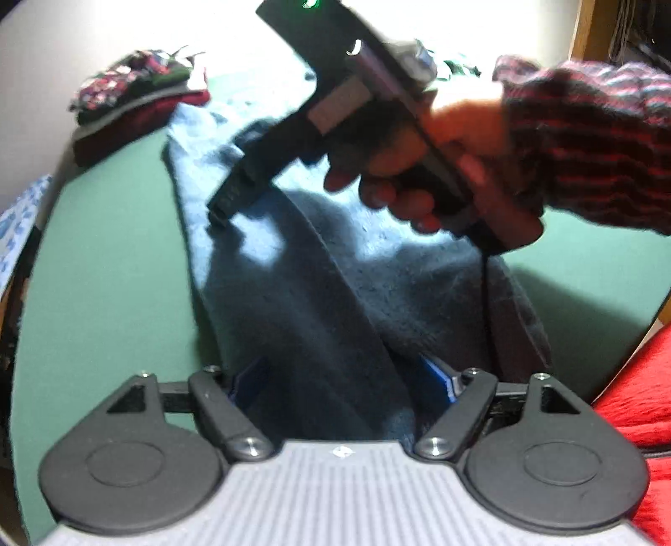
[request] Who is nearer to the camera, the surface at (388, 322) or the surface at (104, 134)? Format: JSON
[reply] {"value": "surface at (388, 322)"}
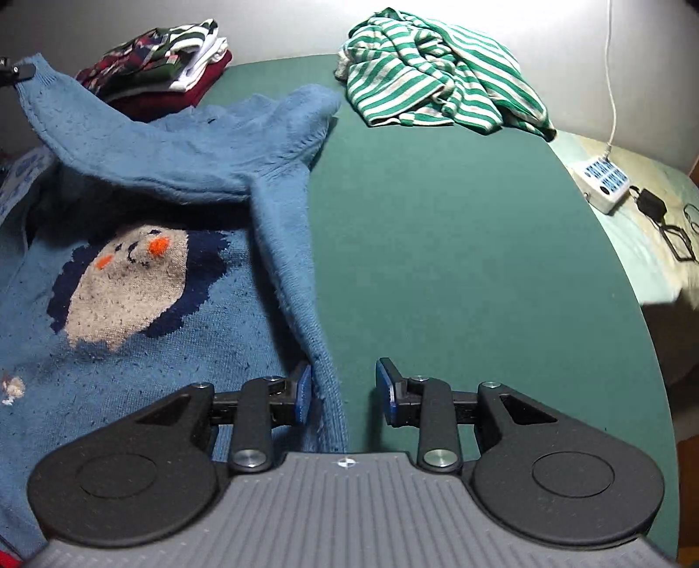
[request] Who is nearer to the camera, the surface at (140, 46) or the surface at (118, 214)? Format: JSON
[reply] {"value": "surface at (118, 214)"}
